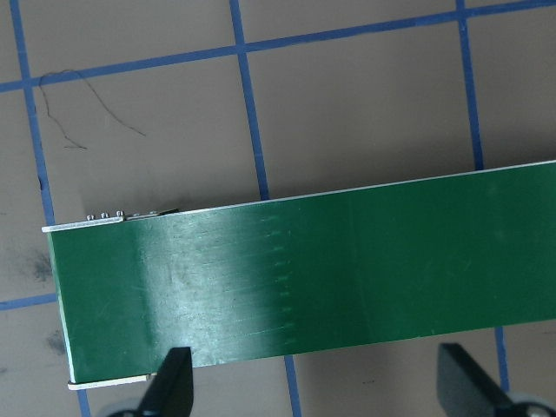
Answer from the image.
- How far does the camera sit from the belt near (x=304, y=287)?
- It's 39.0 cm away.
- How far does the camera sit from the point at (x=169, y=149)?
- It's 45.0 cm away.
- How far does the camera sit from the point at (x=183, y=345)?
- It's 39.1 cm away.
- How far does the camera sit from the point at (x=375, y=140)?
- It's 45.0 cm away.
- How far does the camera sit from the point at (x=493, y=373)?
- It's 46.1 cm away.
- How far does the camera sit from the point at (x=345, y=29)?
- It's 44.4 cm away.
